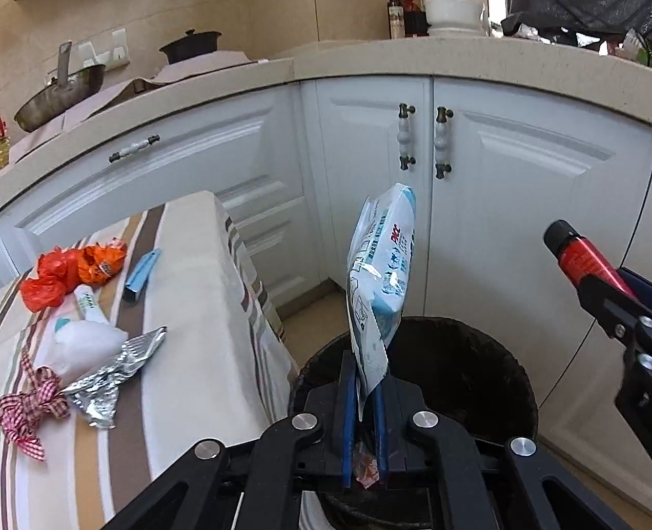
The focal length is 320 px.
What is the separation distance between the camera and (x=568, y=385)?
39.8 centimetres

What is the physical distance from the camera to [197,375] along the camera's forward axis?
159 millimetres

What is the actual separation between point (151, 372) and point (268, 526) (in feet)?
0.52

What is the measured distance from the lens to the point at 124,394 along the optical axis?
0.493 feet

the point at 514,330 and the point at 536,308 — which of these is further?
the point at 514,330

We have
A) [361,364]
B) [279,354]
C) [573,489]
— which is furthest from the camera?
[279,354]

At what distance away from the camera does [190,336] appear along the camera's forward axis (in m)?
0.18

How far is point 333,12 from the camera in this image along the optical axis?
680mm

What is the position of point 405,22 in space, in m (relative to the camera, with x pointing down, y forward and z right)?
(-0.715, 0.698, 0.203)

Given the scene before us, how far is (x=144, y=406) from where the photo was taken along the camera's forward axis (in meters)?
0.14

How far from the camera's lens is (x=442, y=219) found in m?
0.52

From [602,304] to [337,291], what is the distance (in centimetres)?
100.4

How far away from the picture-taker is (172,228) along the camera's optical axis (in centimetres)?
33.0

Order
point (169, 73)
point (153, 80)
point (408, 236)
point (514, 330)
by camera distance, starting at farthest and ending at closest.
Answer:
point (169, 73) > point (153, 80) > point (514, 330) > point (408, 236)

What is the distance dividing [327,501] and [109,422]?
0.663ft

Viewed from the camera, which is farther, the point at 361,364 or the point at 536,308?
the point at 536,308

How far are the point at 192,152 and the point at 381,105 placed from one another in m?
0.41

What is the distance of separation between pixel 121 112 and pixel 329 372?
0.62m

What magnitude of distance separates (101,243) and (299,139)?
55.9 cm

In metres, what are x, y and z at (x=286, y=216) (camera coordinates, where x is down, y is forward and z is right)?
(-0.134, 0.856, -0.109)

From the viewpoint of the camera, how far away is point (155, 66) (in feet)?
2.82

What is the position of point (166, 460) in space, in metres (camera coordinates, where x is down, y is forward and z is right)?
(0.091, 0.116, -0.080)

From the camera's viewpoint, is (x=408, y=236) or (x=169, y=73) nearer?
(x=408, y=236)
